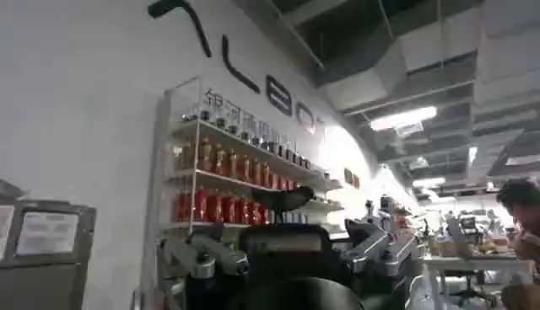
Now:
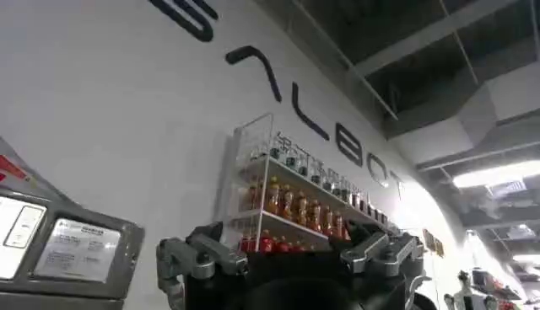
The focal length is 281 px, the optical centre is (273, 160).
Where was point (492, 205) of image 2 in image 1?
[399, 143]
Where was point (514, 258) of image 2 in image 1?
[413, 183]
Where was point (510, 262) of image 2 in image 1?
[411, 186]
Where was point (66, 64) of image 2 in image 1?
out of view
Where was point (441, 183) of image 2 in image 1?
[361, 126]
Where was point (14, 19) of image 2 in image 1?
out of view
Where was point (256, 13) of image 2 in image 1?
out of view
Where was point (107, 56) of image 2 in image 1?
out of view
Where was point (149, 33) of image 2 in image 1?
out of view
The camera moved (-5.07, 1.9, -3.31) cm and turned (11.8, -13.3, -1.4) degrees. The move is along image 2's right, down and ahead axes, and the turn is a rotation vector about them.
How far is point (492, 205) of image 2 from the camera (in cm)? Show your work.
Same point in image 1: (399, 143)
Lens distortion: small
Without the rotation = (399, 143) rotated by (-11.8, 13.3, 1.4) degrees = (490, 208)
Disparity in y = 208 - 205 = 3 px, too small to triangulate
Depth ≈ 328.4 cm
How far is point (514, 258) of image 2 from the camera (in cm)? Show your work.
Same point in image 1: (413, 183)
Lens distortion: small
Without the rotation = (413, 183) rotated by (-11.8, 13.3, 1.4) degrees = (515, 258)
Disparity in x = 515 - 514 = 1 px, too small to triangulate
Depth ≈ 351.1 cm
